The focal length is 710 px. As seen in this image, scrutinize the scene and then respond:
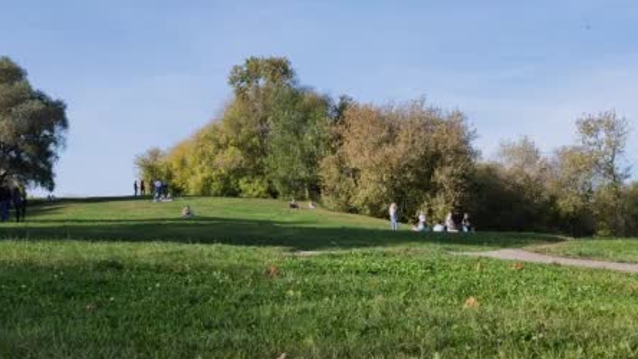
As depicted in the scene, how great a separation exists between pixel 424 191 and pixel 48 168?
34838mm

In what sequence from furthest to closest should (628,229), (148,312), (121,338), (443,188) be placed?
(628,229) → (443,188) → (148,312) → (121,338)

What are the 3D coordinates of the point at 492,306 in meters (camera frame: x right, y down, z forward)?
(1.81, 1.33, 7.55)

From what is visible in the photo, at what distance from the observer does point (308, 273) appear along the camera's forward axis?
11.4 meters

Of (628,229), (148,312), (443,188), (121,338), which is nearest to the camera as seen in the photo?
(121,338)

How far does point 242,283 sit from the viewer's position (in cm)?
944

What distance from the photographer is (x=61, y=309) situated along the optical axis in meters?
6.69

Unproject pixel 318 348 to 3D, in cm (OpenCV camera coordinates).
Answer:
(-1, 114, 485)

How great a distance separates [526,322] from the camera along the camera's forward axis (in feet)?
20.5

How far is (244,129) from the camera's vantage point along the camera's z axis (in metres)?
73.5

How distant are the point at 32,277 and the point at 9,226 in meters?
19.6

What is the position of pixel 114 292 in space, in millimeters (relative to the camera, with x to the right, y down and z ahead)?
(-2373, 1307, 8214)

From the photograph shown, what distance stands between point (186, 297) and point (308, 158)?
57.1m

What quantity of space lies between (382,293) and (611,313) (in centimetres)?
256

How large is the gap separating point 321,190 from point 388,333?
59.9m

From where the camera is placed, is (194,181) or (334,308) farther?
(194,181)

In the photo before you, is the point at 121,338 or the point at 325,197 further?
the point at 325,197

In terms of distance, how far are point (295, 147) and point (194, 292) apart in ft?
185

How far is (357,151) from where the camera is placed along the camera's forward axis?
56.9 metres

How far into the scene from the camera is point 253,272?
11.2m

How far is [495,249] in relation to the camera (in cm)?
2384

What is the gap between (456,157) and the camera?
56004mm

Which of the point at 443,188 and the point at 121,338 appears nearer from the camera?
the point at 121,338
